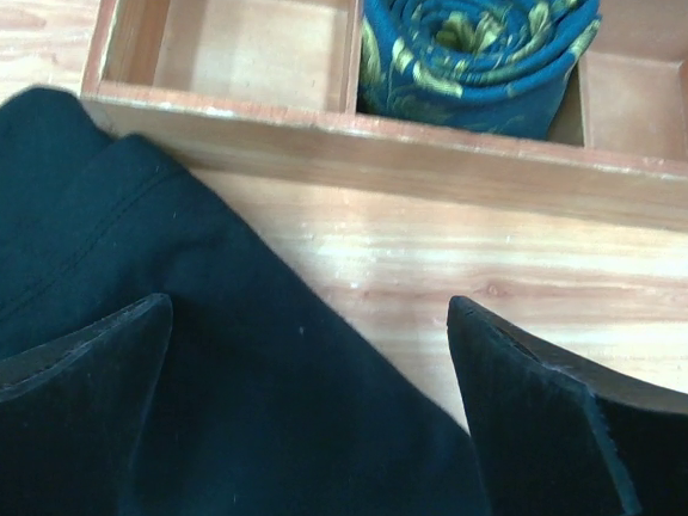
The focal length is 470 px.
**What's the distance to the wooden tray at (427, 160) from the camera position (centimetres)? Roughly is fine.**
Around 17 centimetres.

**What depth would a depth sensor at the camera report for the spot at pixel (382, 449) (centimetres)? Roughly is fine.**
Around 15 centimetres.

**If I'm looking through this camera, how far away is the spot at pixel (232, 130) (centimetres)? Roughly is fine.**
Around 16 centimetres.

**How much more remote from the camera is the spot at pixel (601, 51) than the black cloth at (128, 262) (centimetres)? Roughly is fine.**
Around 8 centimetres.

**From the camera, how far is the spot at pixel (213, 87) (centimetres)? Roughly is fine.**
Around 20 centimetres.

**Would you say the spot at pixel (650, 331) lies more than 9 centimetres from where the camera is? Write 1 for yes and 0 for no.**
1

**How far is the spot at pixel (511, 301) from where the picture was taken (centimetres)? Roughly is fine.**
Around 20 centimetres.

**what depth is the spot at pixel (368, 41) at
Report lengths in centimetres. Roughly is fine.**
Around 16 centimetres.

